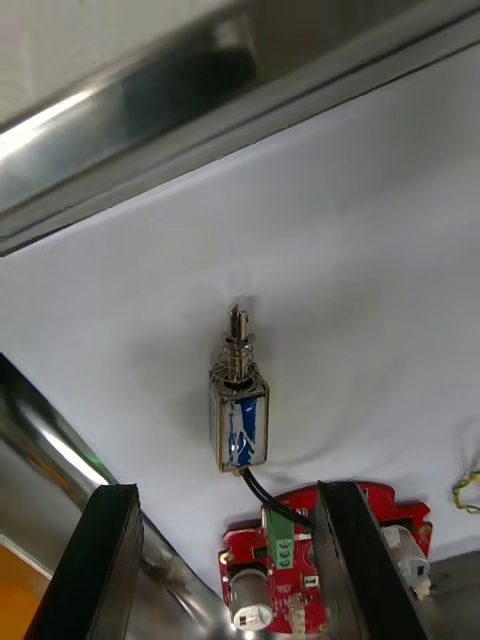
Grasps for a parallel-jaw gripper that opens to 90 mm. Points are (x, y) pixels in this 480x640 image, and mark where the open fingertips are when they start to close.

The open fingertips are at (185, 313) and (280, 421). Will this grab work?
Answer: No

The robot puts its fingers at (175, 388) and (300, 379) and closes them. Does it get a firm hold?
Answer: Yes

